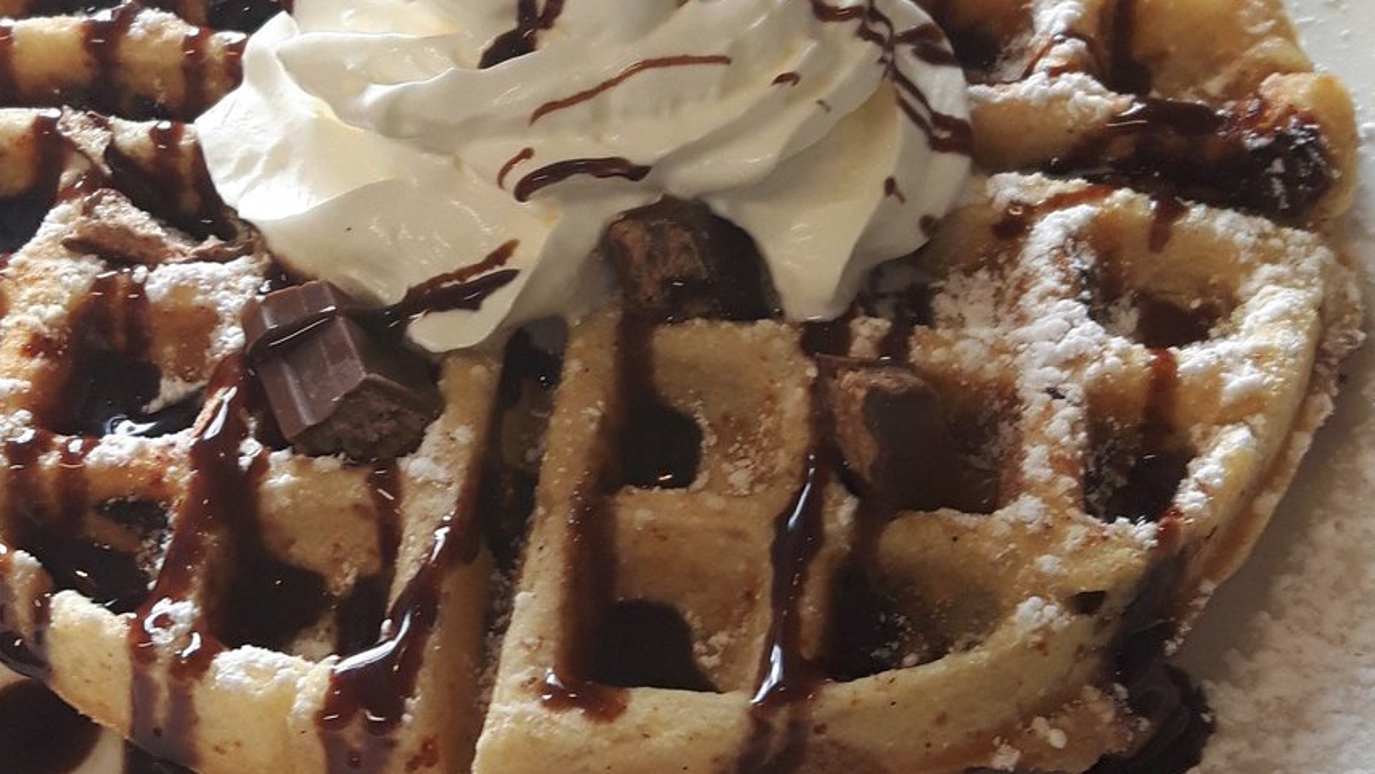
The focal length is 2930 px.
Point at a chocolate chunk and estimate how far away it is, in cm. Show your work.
Location: (338, 377)
Opposite edges: (256, 304), (417, 444)
Size in pixels = sqrt((417 - 256)**2 + (444 - 304)**2) = 213 px
True size ~ 2.3 cm
Depth = focal length * true size / size in pixels = 2930 * 2.3 / 213 = 31.6 cm
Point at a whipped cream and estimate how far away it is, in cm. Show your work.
Location: (581, 52)
Opposite edges: (246, 63), (946, 45)
Size in pixels = sqrt((946 - 246)**2 + (63 - 45)**2) = 700 px
True size ~ 7.9 cm
Depth = focal length * true size / size in pixels = 2930 * 7.9 / 700 = 33.1 cm
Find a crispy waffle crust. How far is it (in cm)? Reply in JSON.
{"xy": [637, 444], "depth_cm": 33.9}
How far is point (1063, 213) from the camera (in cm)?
33.6
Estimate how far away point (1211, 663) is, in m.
0.33
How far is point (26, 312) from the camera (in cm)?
33.9
